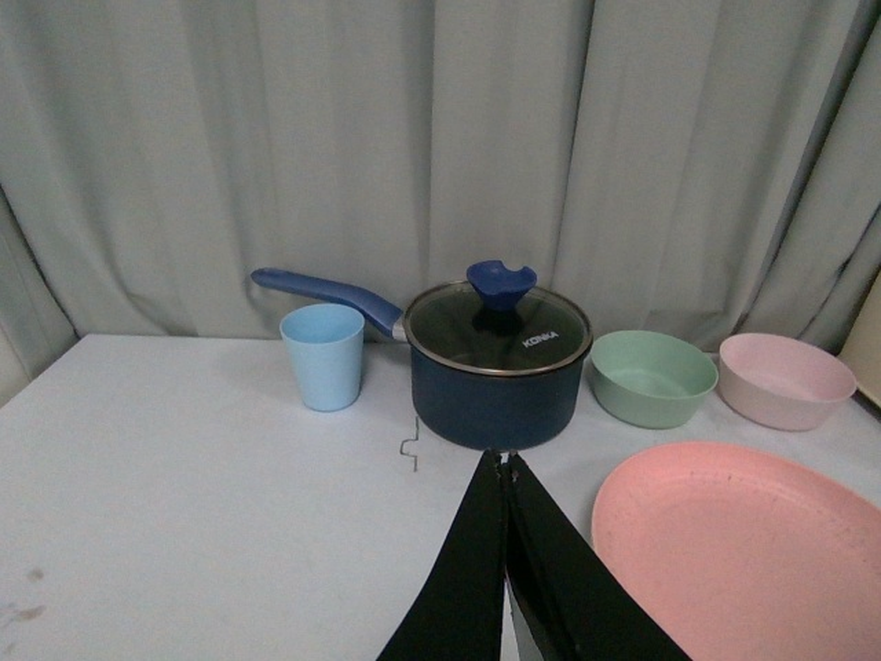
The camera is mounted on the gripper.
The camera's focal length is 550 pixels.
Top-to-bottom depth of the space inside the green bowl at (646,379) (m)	0.04
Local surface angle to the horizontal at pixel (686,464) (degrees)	63
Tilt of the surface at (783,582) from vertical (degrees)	89
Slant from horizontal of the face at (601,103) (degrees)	84
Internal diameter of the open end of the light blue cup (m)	0.07
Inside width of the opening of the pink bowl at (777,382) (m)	0.12
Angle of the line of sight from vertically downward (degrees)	60
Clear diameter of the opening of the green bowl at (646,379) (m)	0.12
